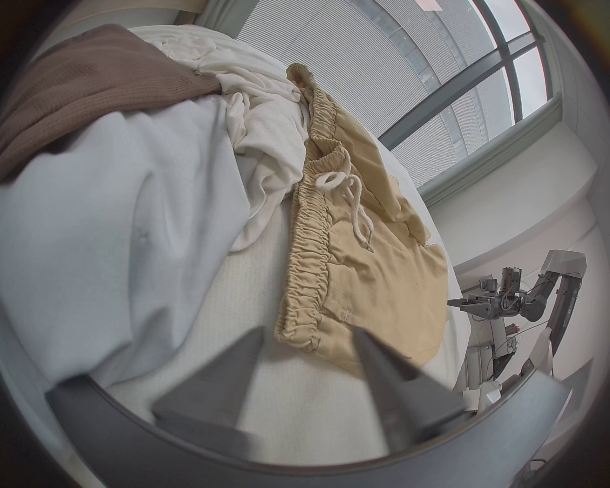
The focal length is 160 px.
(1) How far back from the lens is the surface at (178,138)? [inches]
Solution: Estimated at 2.6 inches.
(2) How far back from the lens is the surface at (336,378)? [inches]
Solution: Estimated at 3.8 inches.
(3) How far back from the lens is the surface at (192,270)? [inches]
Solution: Estimated at 2.5 inches.
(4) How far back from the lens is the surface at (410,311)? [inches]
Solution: Estimated at 8.1 inches.
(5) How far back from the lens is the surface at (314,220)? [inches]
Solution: Estimated at 5.0 inches.
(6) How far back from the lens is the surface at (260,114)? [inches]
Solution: Estimated at 3.6 inches.
